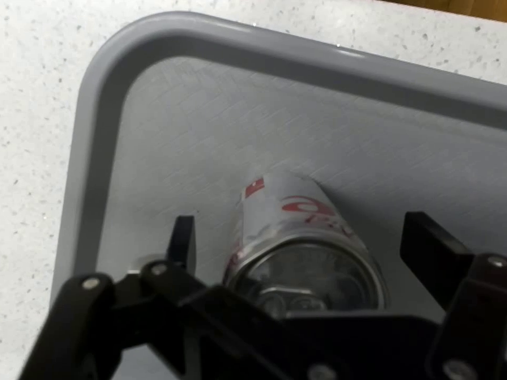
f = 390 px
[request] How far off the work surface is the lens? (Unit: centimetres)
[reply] around 22.4 centimeters
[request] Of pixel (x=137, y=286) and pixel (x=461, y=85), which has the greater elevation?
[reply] pixel (x=137, y=286)
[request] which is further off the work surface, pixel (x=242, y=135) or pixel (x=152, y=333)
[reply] pixel (x=152, y=333)
